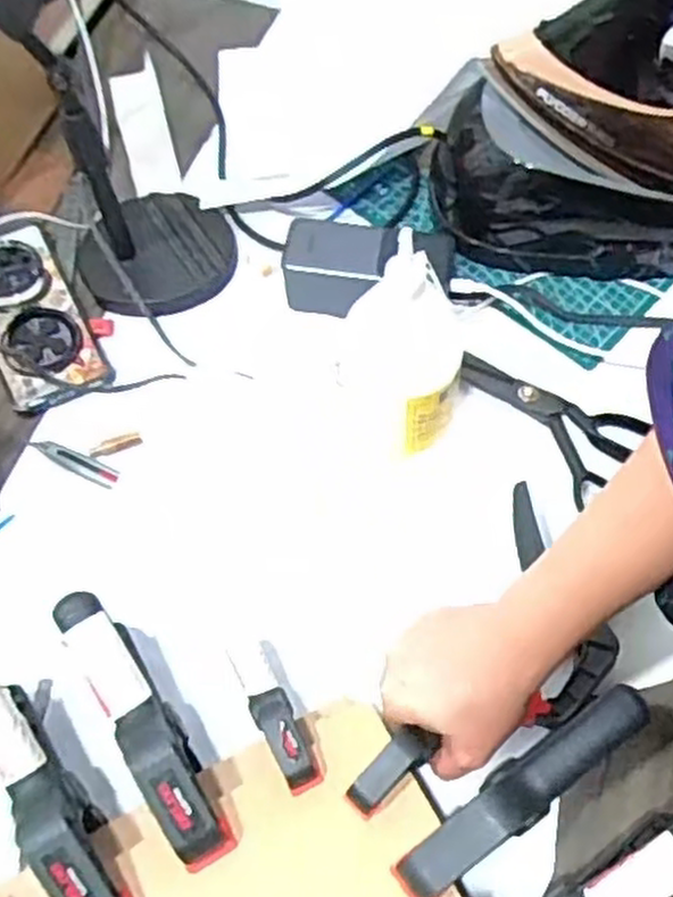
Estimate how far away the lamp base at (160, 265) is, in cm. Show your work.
Opposite edges: (77, 254), (238, 254)
Actual span ≈ 13.6 cm
Apparent span = 238 - 77 = 161 px
Focal length ≈ 850 px
Distance from the camera = focal length * actual span / apparent span = 850 * 13.6 / 161 = 71.8 cm
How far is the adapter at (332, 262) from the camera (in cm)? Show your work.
Opposite edges: (283, 251), (397, 251)
Actual span ≈ 9.4 cm
Apparent span = 397 - 283 = 114 px
Distance from the camera = focal length * actual span / apparent span = 850 * 9.4 / 114 = 70.1 cm
